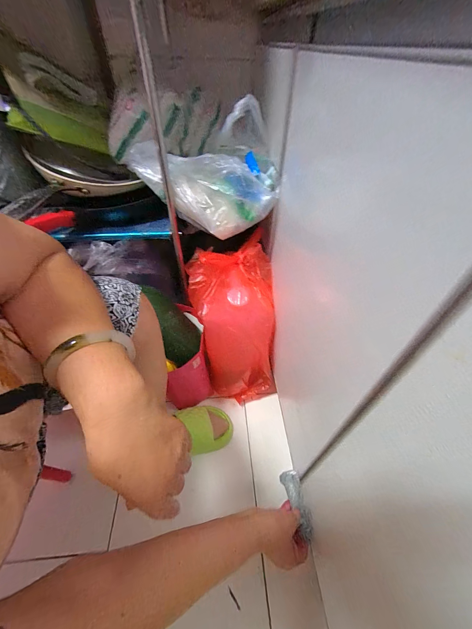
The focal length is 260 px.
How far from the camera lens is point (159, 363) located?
1.201ft

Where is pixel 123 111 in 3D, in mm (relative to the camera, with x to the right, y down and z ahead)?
(-214, -385, 488)

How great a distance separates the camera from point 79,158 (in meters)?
0.52

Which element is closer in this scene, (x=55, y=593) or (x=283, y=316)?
(x=55, y=593)

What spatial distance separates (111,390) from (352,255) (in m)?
0.50

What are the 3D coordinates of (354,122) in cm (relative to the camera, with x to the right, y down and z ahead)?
(19.2, -31.3, 41.9)

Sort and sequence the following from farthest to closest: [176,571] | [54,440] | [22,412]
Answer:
1. [54,440]
2. [176,571]
3. [22,412]

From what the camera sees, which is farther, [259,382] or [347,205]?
[259,382]

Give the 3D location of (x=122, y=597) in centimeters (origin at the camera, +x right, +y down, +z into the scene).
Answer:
(-11.2, 27.9, 25.4)

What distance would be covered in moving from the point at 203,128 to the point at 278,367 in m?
0.56

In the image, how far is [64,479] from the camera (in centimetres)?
55.0

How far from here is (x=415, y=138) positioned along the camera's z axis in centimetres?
40.7

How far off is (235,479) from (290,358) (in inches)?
12.39

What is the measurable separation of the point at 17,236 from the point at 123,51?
69.6 cm

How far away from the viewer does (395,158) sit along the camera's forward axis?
0.43 meters

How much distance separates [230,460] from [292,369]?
279 millimetres

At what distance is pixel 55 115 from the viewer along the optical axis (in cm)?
48.0

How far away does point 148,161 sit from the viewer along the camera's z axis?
0.51 metres

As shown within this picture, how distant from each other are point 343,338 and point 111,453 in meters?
0.49

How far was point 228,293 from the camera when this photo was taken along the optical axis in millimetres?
528

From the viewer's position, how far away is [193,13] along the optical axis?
52.2cm

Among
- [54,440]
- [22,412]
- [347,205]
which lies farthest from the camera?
[54,440]
